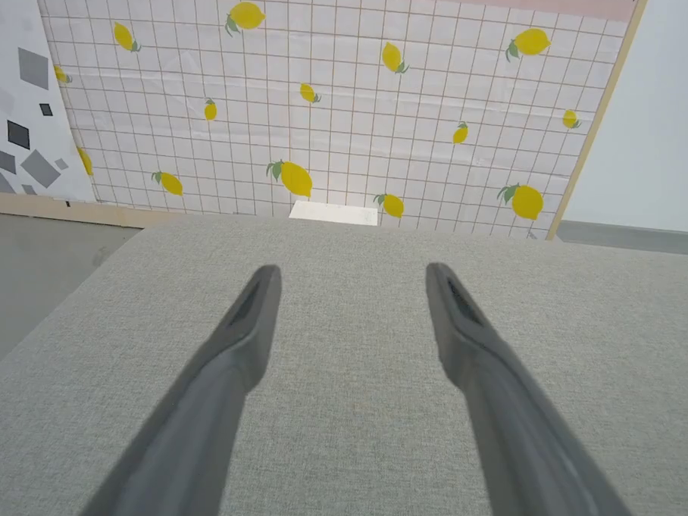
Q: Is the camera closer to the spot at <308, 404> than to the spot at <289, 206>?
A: yes
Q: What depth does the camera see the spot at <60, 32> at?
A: About 788 mm.
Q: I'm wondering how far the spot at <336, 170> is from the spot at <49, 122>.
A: approx 747 mm
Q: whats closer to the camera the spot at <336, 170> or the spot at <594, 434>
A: That would be the spot at <594, 434>.
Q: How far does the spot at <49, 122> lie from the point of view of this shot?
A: Maybe 914 mm.
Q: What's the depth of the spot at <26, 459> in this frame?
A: 212 mm from the camera.
